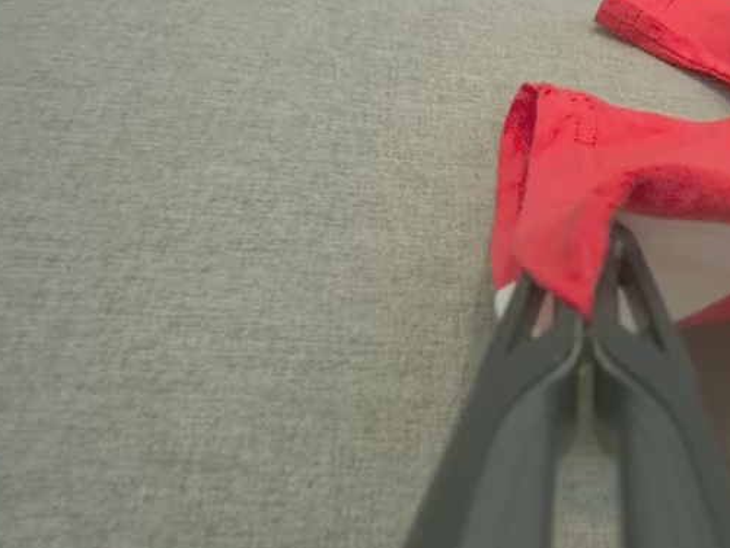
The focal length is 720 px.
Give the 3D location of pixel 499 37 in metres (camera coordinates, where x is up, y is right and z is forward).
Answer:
(0.093, 0.051, 0.271)

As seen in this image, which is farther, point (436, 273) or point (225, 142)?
point (225, 142)

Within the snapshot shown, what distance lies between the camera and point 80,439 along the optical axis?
0.499ft

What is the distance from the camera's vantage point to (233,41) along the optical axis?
0.252 meters

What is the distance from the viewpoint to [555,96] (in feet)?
0.711

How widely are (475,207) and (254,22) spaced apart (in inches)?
4.66

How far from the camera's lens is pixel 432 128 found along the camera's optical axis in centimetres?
22.1

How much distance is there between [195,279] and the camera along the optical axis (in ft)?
0.583

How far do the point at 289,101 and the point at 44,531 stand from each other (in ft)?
0.435

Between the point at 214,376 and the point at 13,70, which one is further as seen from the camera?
the point at 13,70

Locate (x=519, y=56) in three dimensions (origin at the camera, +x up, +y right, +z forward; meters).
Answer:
(0.083, 0.057, 0.260)

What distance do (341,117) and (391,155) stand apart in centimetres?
2.3

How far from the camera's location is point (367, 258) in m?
0.183

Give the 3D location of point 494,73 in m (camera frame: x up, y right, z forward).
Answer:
(0.072, 0.045, 0.248)

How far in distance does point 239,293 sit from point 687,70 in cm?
20.2

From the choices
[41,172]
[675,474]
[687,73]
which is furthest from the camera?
[687,73]

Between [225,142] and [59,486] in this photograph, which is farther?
[225,142]

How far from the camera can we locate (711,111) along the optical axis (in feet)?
0.799

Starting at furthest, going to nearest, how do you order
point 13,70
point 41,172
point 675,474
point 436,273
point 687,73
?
point 687,73 > point 13,70 > point 41,172 > point 436,273 > point 675,474

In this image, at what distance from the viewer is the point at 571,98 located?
21.8 centimetres

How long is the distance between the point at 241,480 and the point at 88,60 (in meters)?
0.151

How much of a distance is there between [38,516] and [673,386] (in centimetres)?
11.5

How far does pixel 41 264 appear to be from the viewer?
181 millimetres
